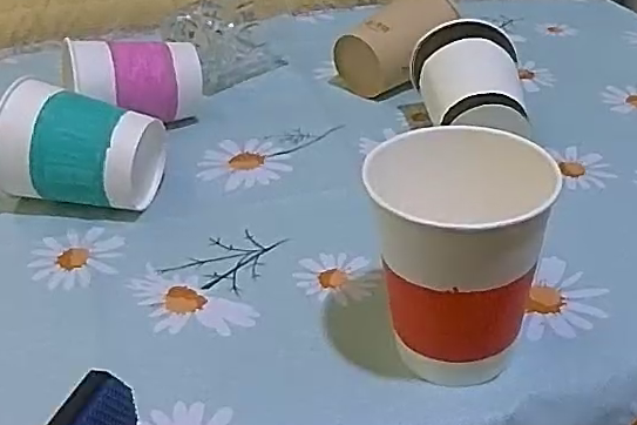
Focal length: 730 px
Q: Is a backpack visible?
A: No
